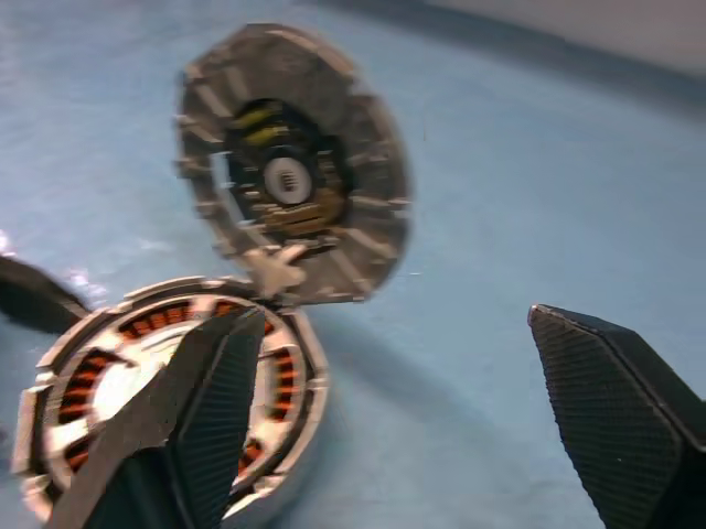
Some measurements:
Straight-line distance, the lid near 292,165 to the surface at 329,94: 3.0 cm.
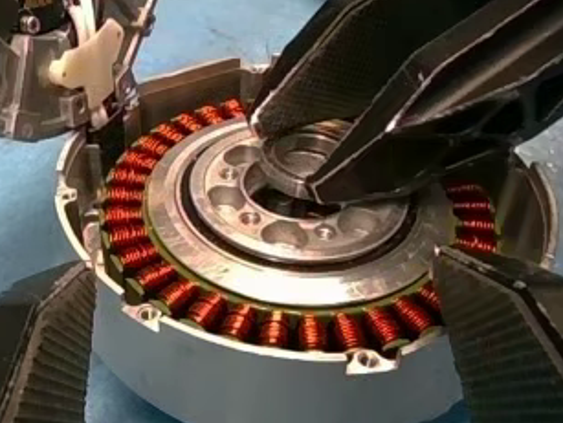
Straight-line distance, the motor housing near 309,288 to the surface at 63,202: 4.8 cm.
